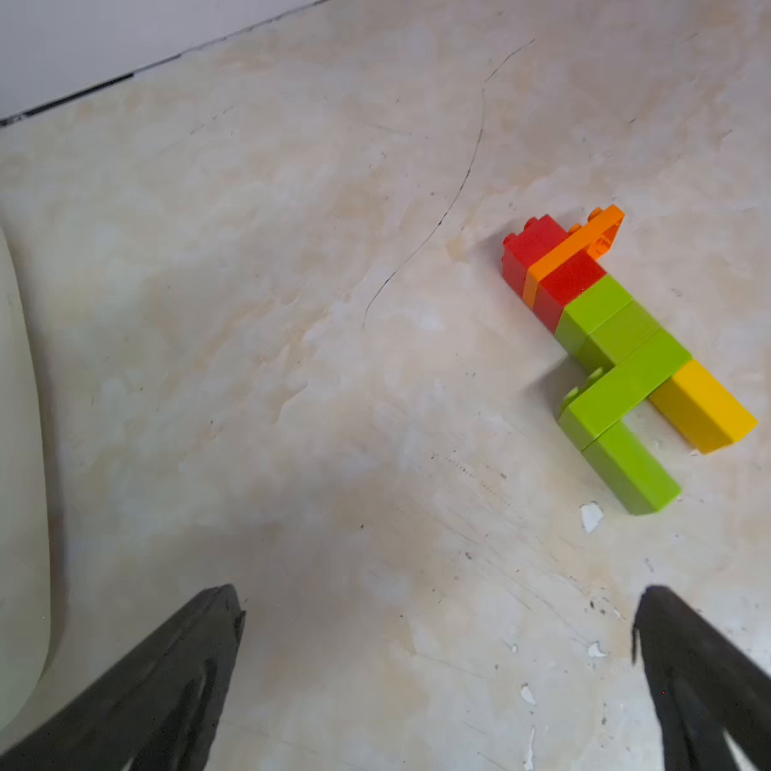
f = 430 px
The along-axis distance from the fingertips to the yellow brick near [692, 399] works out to 114 mm.
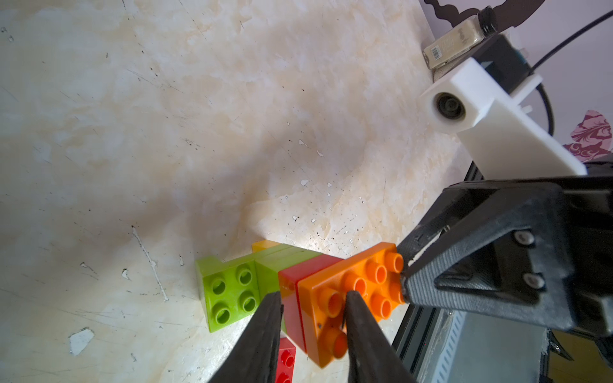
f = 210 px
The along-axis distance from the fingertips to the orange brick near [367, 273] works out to 14 mm.
